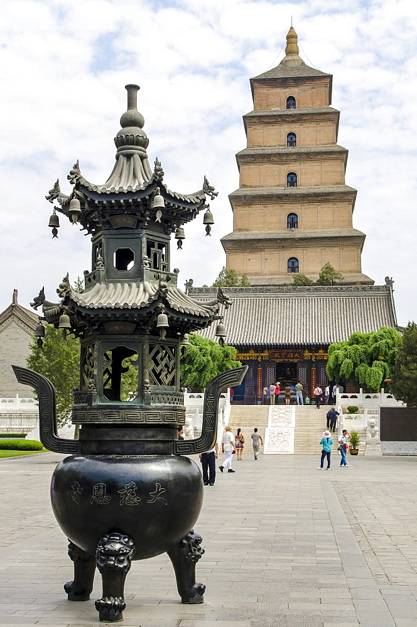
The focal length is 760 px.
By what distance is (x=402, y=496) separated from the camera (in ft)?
53.1

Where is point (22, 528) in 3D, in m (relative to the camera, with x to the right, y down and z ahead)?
(-2.90, 3.36, 11.89)

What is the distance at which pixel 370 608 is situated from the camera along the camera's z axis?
691cm

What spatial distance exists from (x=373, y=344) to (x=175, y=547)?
30.8 meters

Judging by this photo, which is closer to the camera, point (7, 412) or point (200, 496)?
point (200, 496)

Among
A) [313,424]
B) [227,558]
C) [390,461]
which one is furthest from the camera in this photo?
[313,424]

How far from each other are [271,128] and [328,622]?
48531 mm

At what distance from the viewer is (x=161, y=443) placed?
7.46 meters

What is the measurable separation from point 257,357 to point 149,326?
3749cm

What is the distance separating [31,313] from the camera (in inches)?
1988

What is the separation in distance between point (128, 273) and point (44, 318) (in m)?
1.01

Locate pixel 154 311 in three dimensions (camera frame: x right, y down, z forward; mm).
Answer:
(-535, -22, 7508)

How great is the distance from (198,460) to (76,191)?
65.8 feet

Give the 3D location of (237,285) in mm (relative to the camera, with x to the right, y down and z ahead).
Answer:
(1903, -1821, 49719)

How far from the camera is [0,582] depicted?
7965 mm

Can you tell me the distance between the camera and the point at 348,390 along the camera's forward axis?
42.7 meters

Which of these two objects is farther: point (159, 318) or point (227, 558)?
point (227, 558)

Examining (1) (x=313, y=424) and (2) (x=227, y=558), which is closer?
(2) (x=227, y=558)

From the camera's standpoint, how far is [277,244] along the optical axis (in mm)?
50438

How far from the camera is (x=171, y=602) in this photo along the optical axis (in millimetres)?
7207

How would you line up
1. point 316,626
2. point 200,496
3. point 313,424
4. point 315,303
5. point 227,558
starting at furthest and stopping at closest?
point 315,303
point 313,424
point 227,558
point 200,496
point 316,626

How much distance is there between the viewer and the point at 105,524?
271 inches

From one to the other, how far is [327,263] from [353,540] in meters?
40.1
